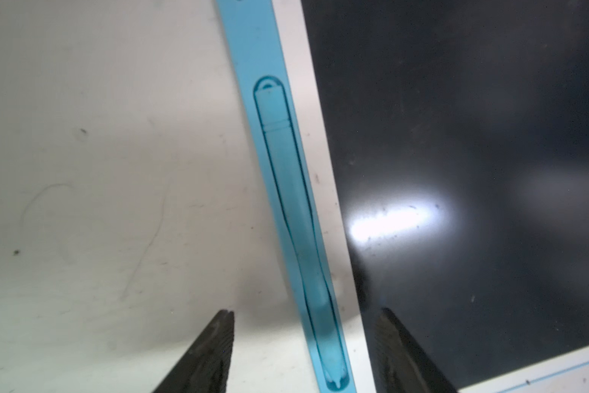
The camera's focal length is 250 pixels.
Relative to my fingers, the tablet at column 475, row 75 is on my right.
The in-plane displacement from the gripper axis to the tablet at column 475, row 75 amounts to 2.4 inches to the right and 3.0 inches up.
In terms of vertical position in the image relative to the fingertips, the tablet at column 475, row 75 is further up.
